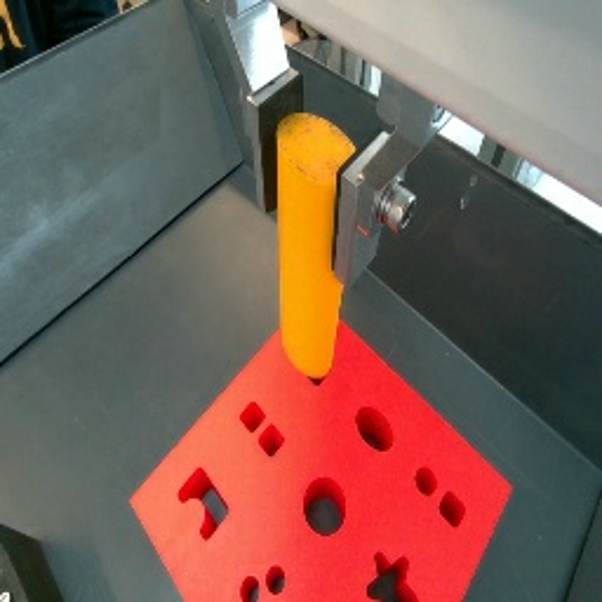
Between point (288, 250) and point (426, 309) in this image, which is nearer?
point (288, 250)

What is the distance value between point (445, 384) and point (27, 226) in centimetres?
51.1

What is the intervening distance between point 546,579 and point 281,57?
38.4 cm

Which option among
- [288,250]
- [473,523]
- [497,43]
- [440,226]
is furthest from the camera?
[440,226]

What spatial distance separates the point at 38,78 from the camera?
1.482 feet

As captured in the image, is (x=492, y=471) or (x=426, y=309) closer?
(x=492, y=471)

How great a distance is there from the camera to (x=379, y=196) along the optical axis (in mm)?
109

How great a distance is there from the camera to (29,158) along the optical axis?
1.456ft

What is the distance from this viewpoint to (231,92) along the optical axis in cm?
54.0

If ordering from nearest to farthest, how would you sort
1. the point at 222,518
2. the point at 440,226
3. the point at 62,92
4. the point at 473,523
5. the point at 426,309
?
the point at 473,523
the point at 222,518
the point at 440,226
the point at 426,309
the point at 62,92

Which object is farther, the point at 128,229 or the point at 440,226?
the point at 128,229

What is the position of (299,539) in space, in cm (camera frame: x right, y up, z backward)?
(0.4, -14.3, -29.1)

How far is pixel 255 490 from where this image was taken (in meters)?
0.309

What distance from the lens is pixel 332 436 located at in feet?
1.079

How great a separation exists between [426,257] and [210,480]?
28.6cm

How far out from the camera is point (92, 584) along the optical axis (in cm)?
32.4

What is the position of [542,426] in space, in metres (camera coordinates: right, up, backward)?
(0.258, -0.099, -0.378)

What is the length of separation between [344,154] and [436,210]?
11.10 inches

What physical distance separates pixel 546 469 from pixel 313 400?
238 millimetres

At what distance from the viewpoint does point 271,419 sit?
0.337 metres

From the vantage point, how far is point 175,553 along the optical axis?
0.289 metres

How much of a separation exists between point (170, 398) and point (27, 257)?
225 mm

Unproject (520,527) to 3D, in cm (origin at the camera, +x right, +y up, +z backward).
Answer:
(21.0, -15.8, -33.7)
